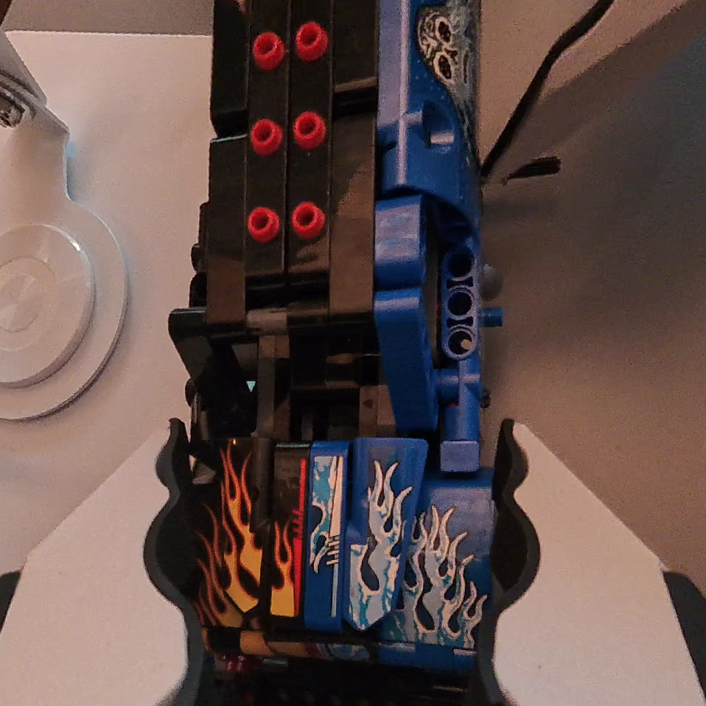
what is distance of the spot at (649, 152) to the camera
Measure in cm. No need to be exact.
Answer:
19 cm.
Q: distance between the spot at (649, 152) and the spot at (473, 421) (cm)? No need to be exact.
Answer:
11 cm.
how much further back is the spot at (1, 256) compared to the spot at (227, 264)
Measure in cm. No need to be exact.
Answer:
12 cm.
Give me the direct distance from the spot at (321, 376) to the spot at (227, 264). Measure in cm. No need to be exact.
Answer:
3 cm.
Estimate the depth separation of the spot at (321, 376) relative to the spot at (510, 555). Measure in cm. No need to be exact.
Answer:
3 cm.
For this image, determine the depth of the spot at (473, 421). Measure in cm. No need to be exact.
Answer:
13 cm.
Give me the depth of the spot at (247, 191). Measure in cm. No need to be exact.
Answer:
12 cm.
